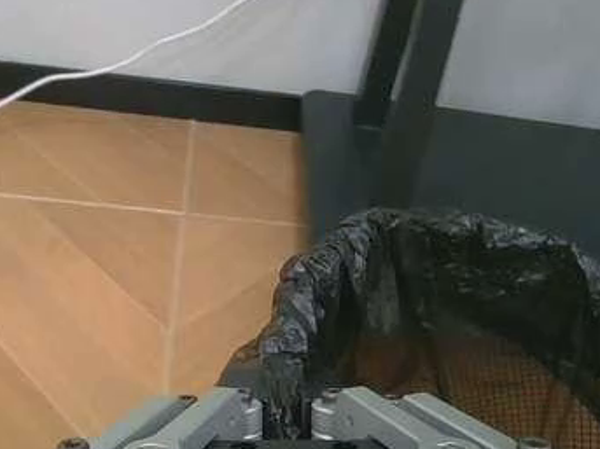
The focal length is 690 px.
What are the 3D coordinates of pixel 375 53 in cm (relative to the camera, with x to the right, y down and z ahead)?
(9.4, -21.6, 88.0)

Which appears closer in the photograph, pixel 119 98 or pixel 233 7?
pixel 233 7

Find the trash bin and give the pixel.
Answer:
[504, 373]

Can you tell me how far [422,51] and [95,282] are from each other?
0.425m

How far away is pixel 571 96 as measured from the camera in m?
1.078

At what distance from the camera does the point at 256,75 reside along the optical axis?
1017 mm

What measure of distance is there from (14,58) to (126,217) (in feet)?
1.088

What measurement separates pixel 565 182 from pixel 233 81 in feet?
1.581

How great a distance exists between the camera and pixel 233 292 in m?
0.781

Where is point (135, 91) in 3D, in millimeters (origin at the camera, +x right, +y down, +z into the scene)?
(-246, -199, 1014)

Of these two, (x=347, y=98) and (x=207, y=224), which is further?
(x=347, y=98)

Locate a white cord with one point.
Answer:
(69, 75)

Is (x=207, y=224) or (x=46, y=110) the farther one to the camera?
(x=46, y=110)

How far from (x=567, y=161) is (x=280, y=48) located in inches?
16.89

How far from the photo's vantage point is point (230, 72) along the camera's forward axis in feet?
3.322

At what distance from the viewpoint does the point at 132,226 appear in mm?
834

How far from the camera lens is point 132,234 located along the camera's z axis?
0.823 metres

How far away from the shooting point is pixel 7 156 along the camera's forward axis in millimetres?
897

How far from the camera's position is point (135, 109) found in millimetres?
1030
